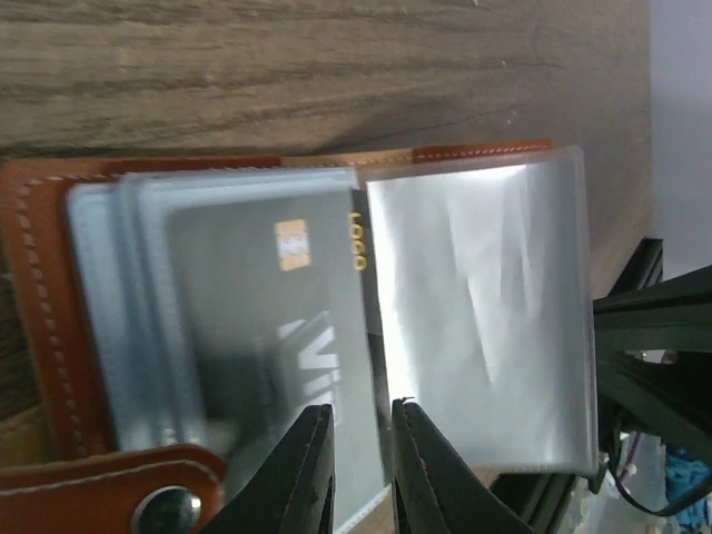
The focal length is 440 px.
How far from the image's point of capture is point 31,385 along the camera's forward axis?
0.246 feet

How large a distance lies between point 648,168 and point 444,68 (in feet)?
1.514

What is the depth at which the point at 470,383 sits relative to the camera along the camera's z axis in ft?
0.400

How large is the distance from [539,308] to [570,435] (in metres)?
0.039

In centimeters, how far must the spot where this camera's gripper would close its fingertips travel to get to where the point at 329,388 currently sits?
1.7

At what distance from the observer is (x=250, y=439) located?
9.2 cm

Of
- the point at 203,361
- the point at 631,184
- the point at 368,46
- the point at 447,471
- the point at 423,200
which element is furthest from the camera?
the point at 631,184

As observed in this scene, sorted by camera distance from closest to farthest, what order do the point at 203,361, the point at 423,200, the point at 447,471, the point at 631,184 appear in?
the point at 447,471 → the point at 203,361 → the point at 423,200 → the point at 631,184

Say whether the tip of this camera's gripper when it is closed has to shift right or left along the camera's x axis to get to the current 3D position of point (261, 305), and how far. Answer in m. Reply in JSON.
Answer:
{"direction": "left", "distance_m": 0.022}

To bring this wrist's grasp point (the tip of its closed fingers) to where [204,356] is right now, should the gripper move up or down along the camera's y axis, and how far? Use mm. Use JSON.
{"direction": "up", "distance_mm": 18}

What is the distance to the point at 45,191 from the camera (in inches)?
2.82

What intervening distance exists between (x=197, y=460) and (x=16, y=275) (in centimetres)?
4.2

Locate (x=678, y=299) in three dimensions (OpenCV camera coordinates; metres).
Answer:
(0.107, 0.010, 0.145)

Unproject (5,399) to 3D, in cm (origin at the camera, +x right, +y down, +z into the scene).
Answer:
(-6.0, 2.2, 7.3)

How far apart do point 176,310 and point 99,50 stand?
2.03 inches

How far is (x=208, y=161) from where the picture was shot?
0.318ft

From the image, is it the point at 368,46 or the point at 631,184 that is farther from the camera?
the point at 631,184

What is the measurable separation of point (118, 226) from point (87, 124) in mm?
23

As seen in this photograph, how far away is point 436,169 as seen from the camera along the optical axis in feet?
0.381

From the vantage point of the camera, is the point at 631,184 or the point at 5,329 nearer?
the point at 5,329

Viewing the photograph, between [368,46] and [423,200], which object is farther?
[368,46]

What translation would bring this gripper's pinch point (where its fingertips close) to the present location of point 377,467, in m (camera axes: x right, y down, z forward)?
(0.004, 0.022, 0.030)

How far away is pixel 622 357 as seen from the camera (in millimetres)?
150

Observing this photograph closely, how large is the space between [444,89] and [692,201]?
21.97 inches

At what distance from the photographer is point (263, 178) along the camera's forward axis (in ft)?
0.303

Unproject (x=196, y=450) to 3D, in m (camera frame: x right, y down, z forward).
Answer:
(-0.027, 0.029, 0.071)

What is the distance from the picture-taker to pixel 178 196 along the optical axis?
0.079 m
